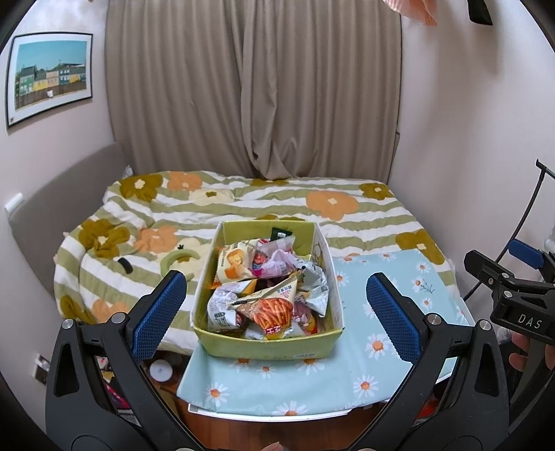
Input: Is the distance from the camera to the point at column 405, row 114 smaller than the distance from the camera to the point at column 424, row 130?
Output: No
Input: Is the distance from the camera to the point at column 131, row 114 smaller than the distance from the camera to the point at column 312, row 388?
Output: No
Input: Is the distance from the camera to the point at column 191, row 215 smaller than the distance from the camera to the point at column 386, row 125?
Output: Yes
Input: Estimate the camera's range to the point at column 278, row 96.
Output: About 1.209 meters
